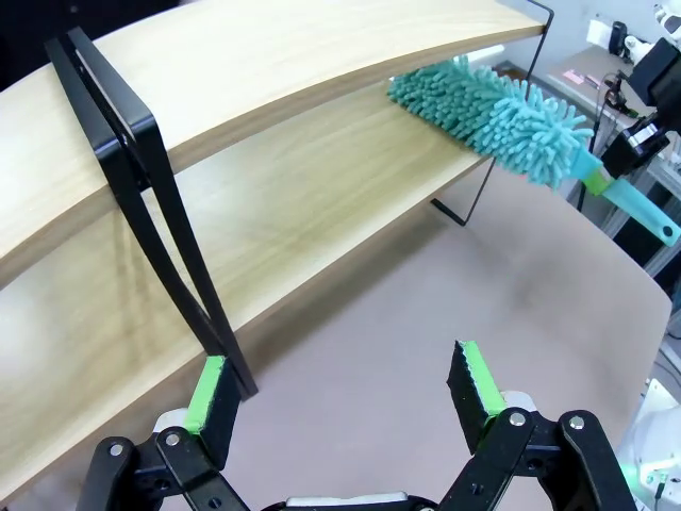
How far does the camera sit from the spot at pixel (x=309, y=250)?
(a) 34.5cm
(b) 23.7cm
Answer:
a
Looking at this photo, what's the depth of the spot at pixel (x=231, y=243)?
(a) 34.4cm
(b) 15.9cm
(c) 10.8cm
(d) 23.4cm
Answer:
a
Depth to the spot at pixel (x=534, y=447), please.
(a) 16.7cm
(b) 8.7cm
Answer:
b
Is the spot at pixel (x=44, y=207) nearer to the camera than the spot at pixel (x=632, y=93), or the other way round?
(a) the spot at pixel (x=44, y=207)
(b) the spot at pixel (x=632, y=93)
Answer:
a
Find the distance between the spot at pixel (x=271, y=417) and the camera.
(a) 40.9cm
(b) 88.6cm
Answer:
a
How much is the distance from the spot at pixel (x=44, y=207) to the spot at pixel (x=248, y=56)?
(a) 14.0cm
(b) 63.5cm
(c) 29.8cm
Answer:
a
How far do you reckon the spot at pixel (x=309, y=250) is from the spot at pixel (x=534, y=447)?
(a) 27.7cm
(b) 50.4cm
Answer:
a
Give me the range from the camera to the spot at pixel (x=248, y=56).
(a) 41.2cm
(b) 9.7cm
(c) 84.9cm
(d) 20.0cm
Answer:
d
